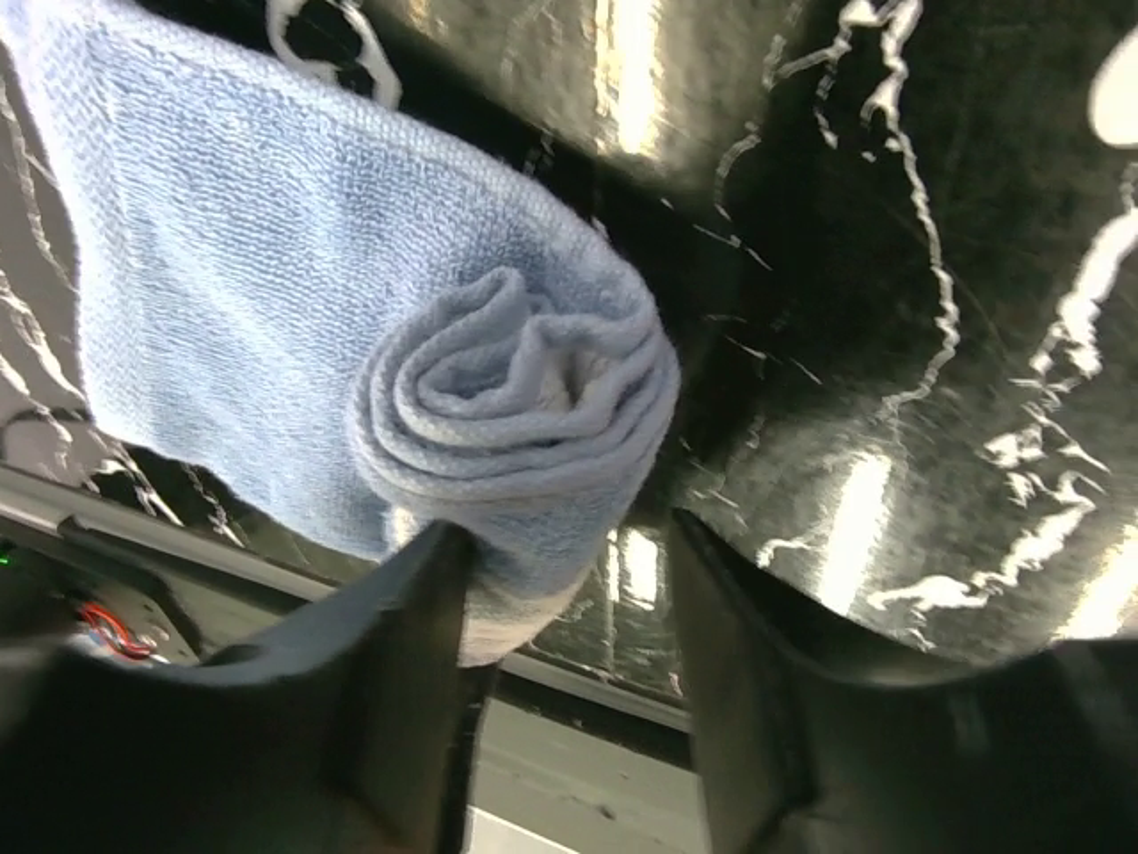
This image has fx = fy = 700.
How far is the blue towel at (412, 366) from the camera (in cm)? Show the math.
Physical size ≈ 14.4 cm
Opposite edges: (36, 122), (626, 506)
Apparent size = √((626 − 36)² + (506 − 122)²) = 704 px
Depth = focal length × physical size ÷ apparent size = 700 × 14.4 ÷ 704 = 14.3 cm
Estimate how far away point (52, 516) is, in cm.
34.5
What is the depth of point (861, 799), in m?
0.056
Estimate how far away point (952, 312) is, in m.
0.109
